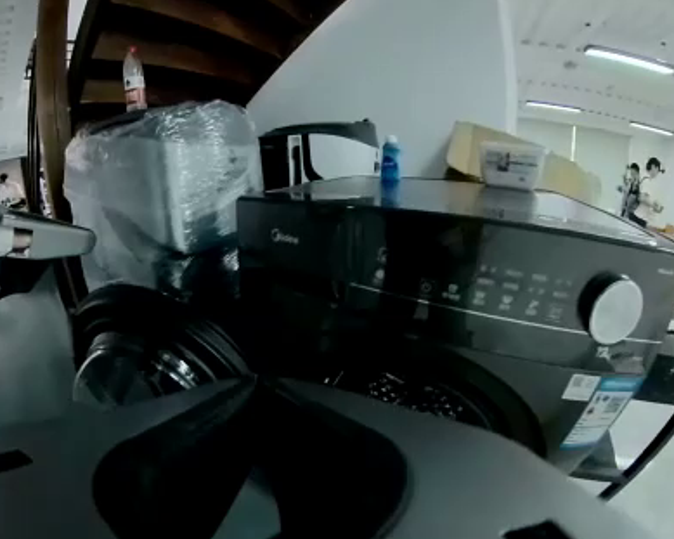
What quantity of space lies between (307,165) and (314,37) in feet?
3.35

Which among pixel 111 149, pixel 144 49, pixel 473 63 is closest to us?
pixel 111 149

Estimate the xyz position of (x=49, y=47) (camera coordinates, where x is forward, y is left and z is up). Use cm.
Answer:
(48.1, 127.4, 107.7)

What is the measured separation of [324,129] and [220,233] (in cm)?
77.3

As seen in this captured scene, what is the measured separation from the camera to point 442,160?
1.52 m

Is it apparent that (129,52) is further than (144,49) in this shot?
No

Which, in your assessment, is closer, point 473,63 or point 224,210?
point 224,210

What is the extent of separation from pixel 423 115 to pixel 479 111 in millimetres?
324

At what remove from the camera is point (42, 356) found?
816 millimetres

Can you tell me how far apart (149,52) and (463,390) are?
5.455 feet

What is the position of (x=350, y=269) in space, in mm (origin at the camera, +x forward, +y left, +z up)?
(322, -17, 0)

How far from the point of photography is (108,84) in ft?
2.60

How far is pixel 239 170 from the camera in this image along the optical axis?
0.72 m

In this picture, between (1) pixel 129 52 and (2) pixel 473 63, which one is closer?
(1) pixel 129 52

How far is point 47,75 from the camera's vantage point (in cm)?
53.6

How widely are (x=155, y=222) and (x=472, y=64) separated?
1782 millimetres

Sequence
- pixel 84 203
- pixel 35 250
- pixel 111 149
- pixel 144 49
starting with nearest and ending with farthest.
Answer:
pixel 35 250
pixel 111 149
pixel 84 203
pixel 144 49

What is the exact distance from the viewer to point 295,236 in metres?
0.34

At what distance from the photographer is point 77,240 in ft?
0.51

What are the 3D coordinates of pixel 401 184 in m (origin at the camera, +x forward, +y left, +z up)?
(0.561, -0.143, 0.179)

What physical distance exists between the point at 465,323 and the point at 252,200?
0.32m

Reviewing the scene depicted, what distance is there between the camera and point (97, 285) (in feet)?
2.15

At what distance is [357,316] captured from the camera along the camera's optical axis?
1.109ft
